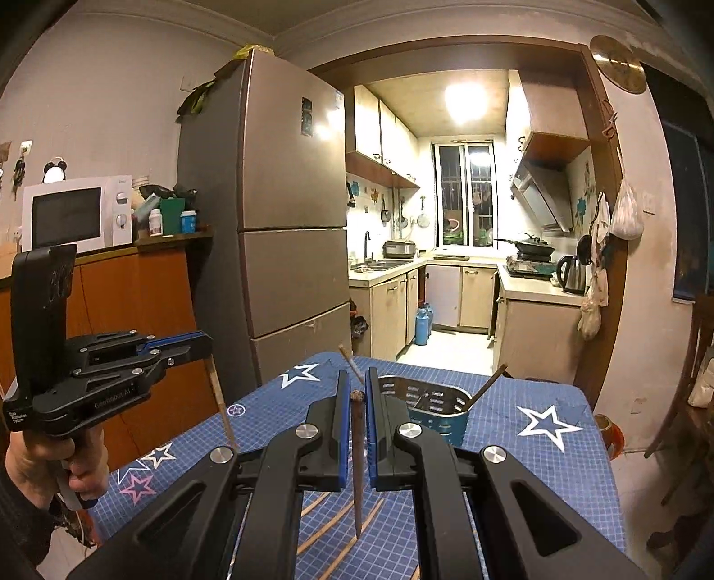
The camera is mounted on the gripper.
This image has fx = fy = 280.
Question: what depth is the point at [503, 340] at
A. 1.38 metres
B. 0.74 metres
Answer: A

Question: what depth is the point at [451, 212] at
A. 1.73 metres
B. 3.28 metres
Answer: B

Question: what depth is the point at [444, 112] at
A. 2.30 metres
B. 1.64 metres
Answer: A

Question: what depth is the point at [353, 338] at
A. 1.76 metres
B. 3.67 metres
C. 7.65 metres
Answer: A

